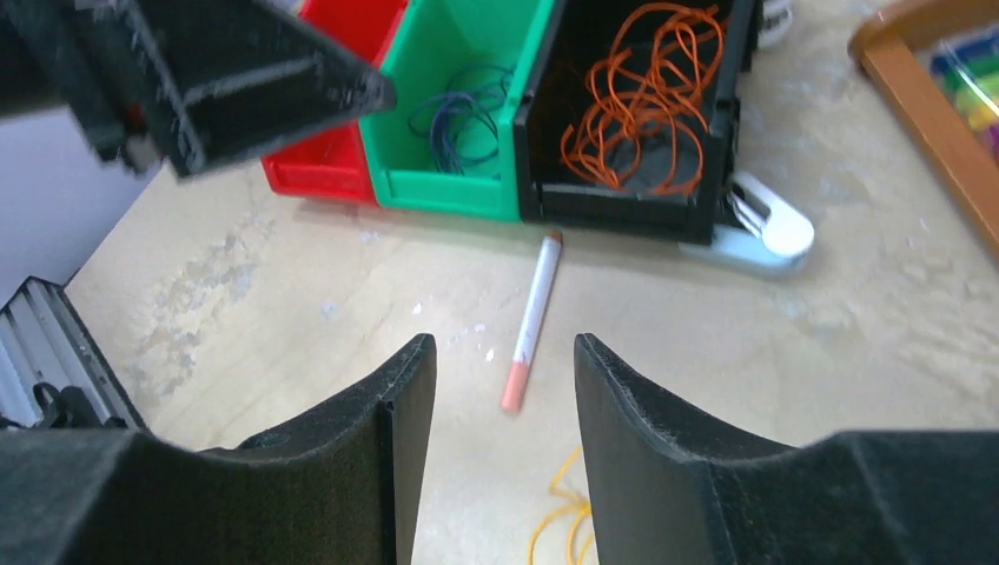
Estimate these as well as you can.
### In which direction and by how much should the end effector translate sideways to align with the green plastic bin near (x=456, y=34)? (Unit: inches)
left: 1.7in

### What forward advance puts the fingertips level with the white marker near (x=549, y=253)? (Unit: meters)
about 0.155m

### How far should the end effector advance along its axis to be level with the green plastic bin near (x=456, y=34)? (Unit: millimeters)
about 351mm

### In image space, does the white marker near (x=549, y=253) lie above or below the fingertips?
above

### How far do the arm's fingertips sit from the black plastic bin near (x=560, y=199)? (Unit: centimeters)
about 19.0cm

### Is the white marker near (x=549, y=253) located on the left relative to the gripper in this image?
nope

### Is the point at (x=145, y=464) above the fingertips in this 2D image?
nope

